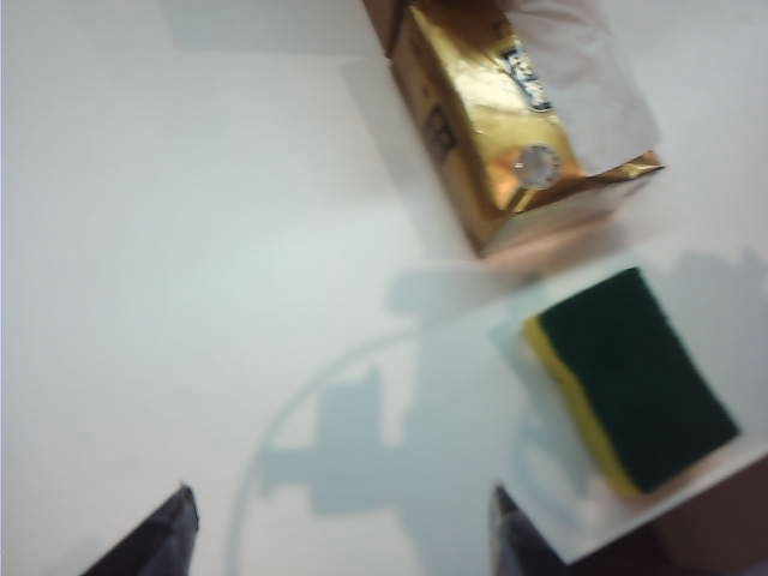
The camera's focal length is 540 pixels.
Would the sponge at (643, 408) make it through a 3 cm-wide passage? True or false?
False
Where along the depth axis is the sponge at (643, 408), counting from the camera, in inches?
11.1 in
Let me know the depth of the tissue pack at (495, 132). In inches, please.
11.0 in
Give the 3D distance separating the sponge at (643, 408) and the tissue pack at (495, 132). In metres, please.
0.161 m
